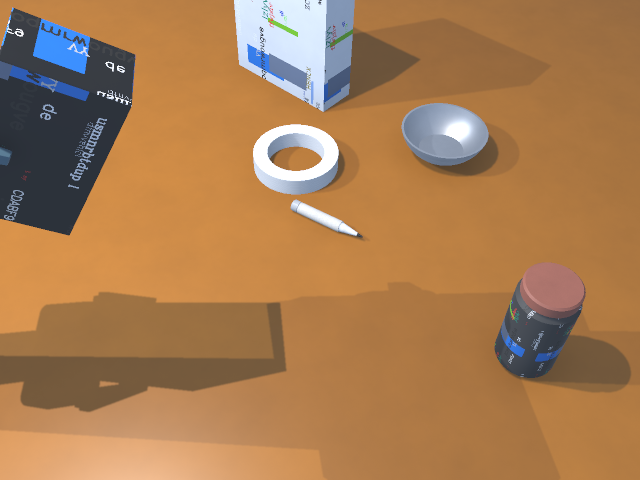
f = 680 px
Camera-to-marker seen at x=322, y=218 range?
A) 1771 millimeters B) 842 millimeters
B
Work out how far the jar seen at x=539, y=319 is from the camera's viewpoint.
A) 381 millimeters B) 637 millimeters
B
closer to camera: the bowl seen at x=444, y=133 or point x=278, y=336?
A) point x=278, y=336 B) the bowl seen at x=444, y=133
A
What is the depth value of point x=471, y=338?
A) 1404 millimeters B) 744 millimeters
B
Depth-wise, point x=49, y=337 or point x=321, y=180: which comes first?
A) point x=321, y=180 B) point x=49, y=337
B
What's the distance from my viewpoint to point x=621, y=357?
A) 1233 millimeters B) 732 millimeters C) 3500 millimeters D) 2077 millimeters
B
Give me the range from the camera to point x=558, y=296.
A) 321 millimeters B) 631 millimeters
B
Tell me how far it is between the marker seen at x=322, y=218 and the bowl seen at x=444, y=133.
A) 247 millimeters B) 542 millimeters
A
